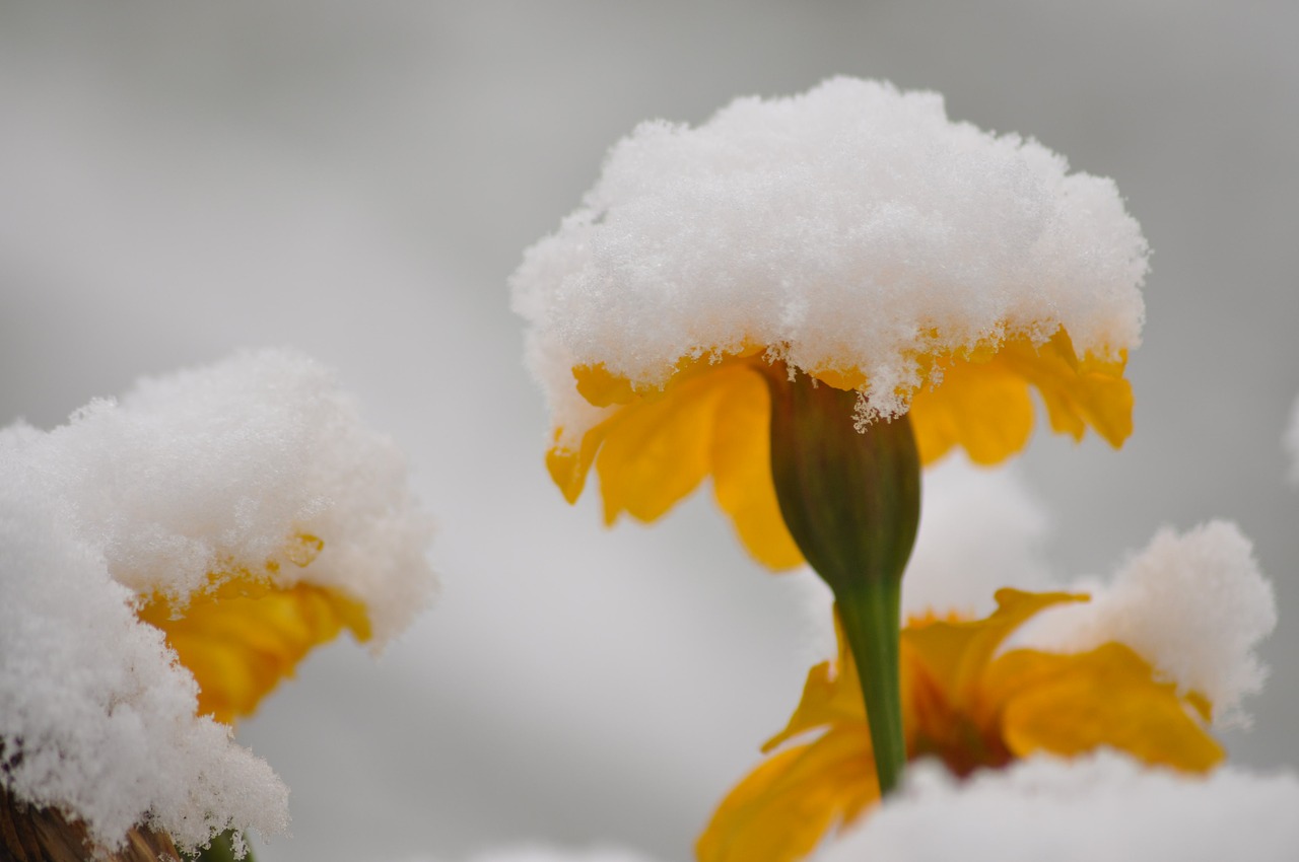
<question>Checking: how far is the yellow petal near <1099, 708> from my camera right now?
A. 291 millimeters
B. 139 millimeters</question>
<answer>B</answer>
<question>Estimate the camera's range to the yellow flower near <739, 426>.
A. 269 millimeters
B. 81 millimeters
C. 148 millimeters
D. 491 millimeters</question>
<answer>C</answer>
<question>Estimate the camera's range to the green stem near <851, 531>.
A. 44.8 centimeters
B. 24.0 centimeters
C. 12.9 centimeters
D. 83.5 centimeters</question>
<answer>C</answer>
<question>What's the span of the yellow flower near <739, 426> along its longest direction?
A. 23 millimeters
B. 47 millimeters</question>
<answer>B</answer>
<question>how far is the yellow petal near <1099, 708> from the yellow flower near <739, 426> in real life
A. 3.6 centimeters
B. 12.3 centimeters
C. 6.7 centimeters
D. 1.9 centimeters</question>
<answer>A</answer>
